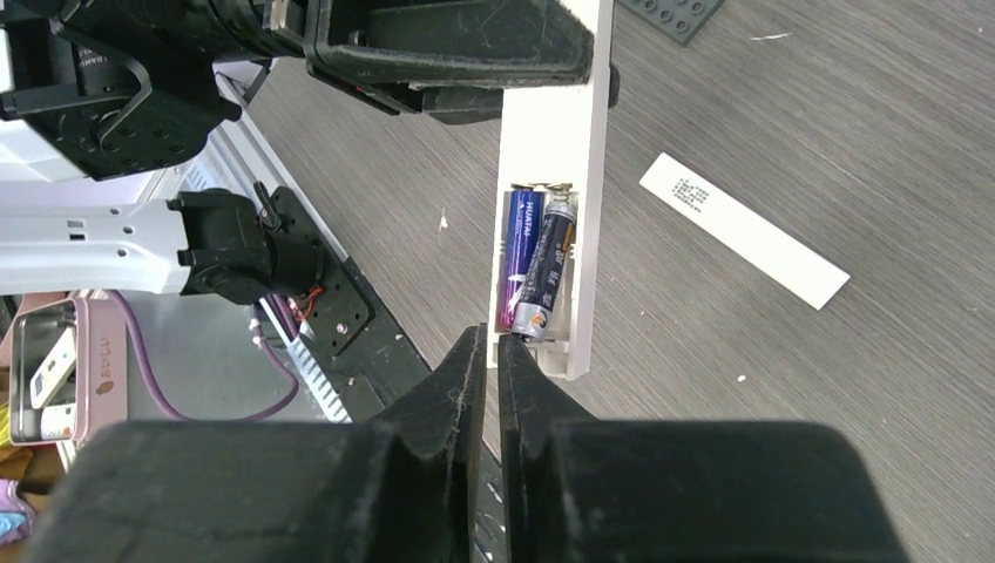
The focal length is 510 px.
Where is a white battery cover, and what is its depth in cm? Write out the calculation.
Location: (743, 230)
Edge pixels: (648, 169), (835, 294)
Apparent size = √((835 - 648)² + (294 - 169)²) = 225 px
True size ≈ 15.1 cm
Distance from the camera = focal length × true size / apparent size = 510 × 15.1 / 225 = 34.2 cm
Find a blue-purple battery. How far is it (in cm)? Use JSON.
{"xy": [518, 252], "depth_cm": 15.7}
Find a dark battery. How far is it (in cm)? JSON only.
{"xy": [547, 264], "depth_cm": 15.2}
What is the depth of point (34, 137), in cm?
22.7
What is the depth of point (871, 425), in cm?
31.2
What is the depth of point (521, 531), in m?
0.06
